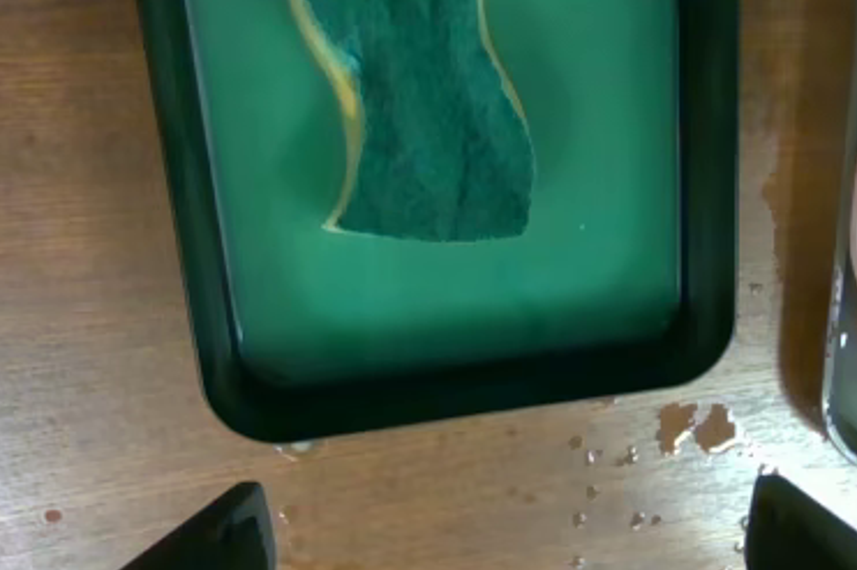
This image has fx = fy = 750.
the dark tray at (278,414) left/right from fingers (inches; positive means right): -3
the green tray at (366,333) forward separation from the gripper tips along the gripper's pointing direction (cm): 17
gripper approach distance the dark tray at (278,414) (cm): 15
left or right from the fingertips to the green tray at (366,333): left
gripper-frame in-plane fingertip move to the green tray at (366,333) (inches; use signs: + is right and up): (-2, -3)
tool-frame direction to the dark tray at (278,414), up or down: down
